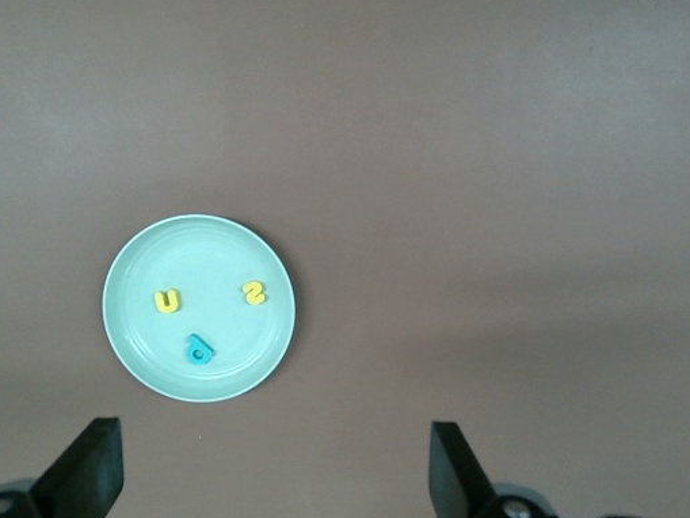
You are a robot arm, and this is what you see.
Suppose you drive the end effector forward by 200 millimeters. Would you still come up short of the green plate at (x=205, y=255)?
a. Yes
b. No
a

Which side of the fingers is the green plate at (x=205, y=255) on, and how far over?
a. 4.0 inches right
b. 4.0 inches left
b

